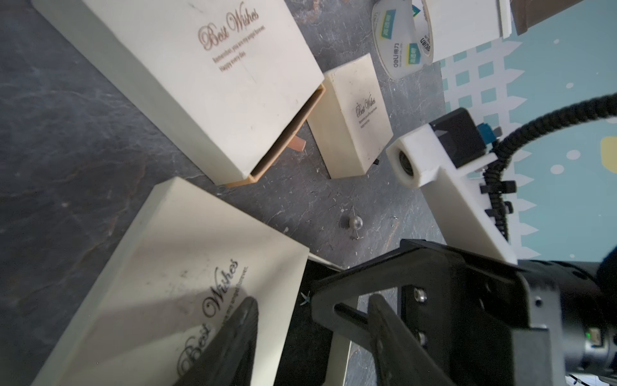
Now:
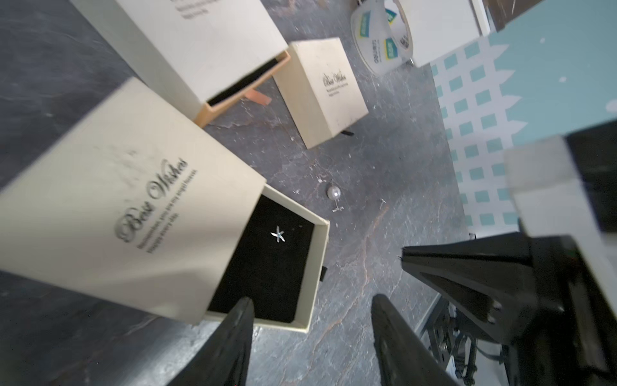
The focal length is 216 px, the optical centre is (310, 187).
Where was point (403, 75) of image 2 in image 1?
[416, 74]
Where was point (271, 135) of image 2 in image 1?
[298, 171]
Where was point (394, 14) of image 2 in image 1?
[418, 11]
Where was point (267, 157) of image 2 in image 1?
[294, 197]
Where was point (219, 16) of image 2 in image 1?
[257, 58]
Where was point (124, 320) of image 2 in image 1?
out of view
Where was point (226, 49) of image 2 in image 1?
[265, 99]
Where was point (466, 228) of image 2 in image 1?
hidden
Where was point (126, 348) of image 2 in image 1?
out of view
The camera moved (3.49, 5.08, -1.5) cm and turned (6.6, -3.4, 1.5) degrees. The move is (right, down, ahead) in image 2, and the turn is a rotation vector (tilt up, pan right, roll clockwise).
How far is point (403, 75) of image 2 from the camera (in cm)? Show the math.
Same point in image 1: (416, 74)
Lens distortion: small, but non-square pixels can throw off triangulation
Estimated depth ≈ 43.9 cm
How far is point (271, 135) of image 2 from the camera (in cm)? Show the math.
Same point in image 1: (298, 171)
Lens distortion: small
With the camera's turn undone = (298, 171) rotated by (-6.6, 3.4, -1.5) degrees = (311, 196)
Shift in y = 196 - 135 = 61 px
Pixels from centre = 196 - 187 = 9 px
Depth = (focal length * move down - pixels from centre * move ahead) / shift = (216 * 5.08 - 9 * (-1.5)) / 61 = (1097.28 - (-13.5)) / 61 = 1110.78 / 61 = 18.2 cm
